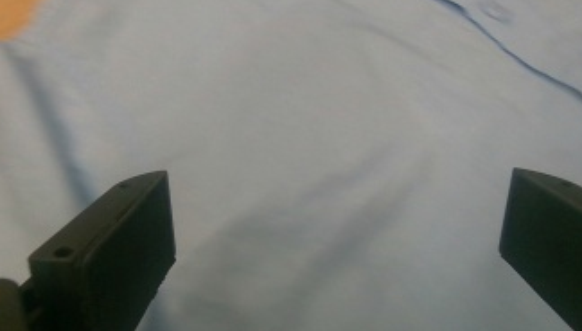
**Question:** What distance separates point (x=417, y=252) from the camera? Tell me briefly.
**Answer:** 0.133m.

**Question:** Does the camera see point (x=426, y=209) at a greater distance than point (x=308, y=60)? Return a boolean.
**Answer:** false

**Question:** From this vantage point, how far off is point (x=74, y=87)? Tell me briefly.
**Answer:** About 0.172m from the camera.

